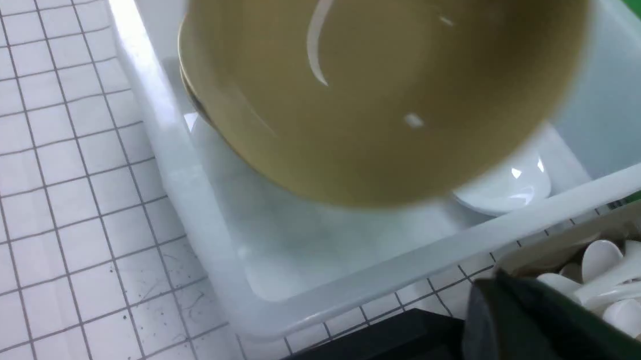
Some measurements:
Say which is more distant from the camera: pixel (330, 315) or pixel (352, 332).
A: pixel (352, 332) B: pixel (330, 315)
A
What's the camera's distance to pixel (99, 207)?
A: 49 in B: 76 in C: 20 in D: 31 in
C
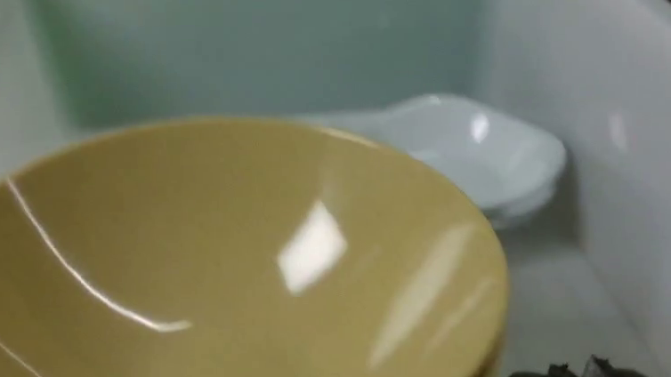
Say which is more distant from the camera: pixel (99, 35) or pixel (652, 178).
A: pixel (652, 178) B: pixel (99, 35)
B
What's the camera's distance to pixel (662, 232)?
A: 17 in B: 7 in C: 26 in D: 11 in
A
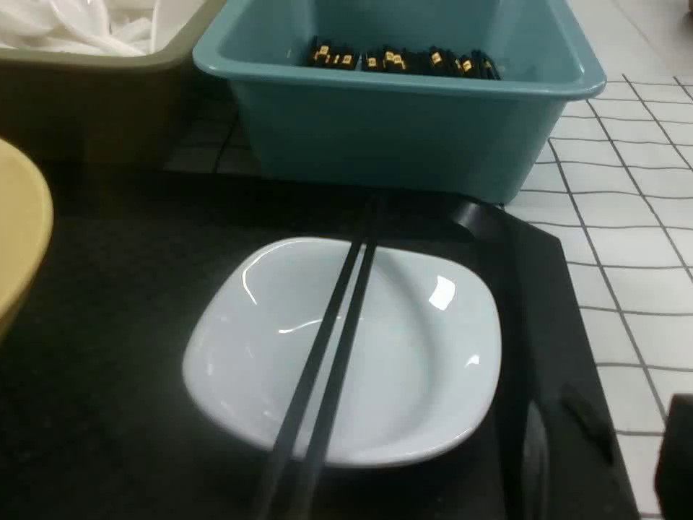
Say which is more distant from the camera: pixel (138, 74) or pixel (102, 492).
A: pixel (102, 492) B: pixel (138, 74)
B
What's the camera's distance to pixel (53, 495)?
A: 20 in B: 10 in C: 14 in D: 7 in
B
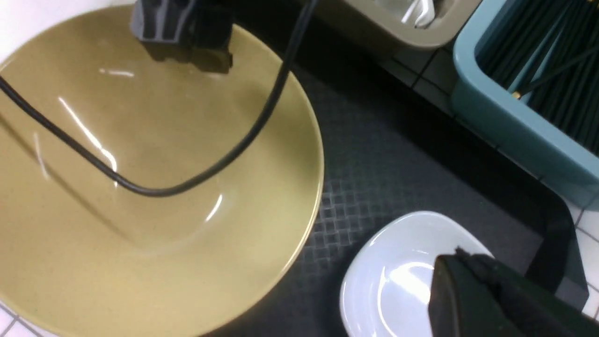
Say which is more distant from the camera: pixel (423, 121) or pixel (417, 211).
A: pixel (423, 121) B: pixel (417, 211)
A
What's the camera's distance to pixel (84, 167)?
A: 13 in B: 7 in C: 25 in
A
